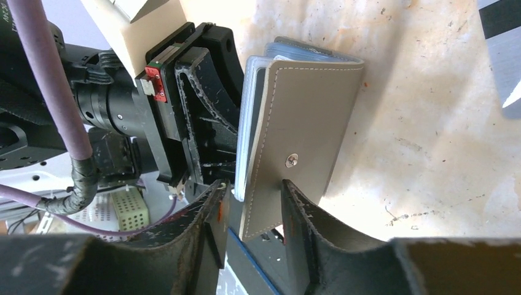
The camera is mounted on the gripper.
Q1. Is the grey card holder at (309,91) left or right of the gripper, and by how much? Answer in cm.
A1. 2.9 to the right

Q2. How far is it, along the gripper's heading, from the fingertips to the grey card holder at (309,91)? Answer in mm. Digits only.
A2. 29

